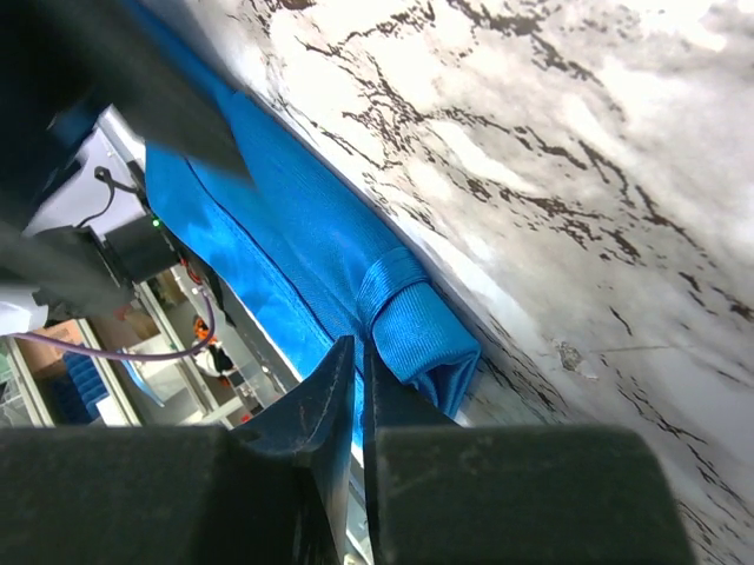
Do you need to move left to be aligned with the cloth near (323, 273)? Answer yes or no. Answer: Yes.
